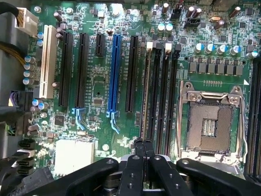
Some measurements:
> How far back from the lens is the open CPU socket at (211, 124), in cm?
18.7 centimetres
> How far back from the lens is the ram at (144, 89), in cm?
19.1 centimetres
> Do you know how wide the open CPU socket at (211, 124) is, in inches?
3.0 inches
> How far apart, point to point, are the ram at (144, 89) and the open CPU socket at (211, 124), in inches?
3.5 inches
